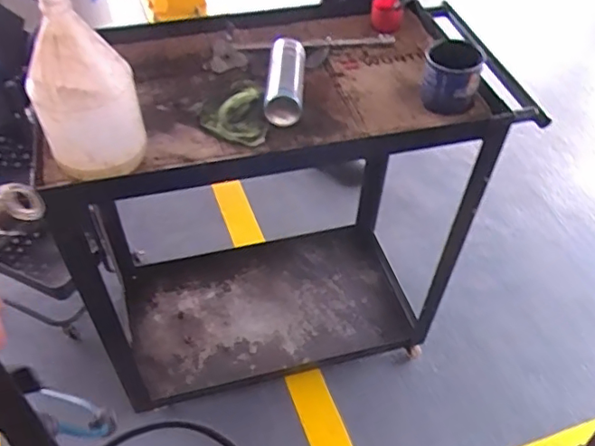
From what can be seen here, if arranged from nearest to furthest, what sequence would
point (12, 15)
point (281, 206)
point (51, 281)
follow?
point (12, 15), point (51, 281), point (281, 206)

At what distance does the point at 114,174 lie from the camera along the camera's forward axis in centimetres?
89.0

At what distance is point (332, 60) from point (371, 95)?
116 mm

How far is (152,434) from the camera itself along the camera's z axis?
138.2cm

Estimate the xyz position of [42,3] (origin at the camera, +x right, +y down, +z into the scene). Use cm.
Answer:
(-33.9, -29.1, 77.1)

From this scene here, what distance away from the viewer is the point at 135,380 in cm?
142.0

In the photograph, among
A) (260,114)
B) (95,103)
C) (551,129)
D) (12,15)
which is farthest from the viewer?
(551,129)

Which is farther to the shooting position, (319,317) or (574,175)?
(574,175)

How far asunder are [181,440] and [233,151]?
80.6 cm

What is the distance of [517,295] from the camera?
178.4cm

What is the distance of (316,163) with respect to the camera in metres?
0.933

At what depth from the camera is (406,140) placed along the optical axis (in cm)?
94.4

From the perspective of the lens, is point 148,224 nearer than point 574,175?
Yes

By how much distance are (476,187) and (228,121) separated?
493mm

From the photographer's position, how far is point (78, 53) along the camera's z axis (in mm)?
765

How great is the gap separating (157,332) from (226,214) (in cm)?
42.2

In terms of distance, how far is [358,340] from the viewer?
1.522 m

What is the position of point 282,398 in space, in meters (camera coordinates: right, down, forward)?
(-0.040, 0.470, 1.474)

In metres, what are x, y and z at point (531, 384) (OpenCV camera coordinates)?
(0.646, 0.445, 1.529)

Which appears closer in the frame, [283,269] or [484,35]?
[283,269]

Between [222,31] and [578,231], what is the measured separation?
4.779 ft

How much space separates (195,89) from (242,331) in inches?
28.62

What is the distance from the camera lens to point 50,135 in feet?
2.882
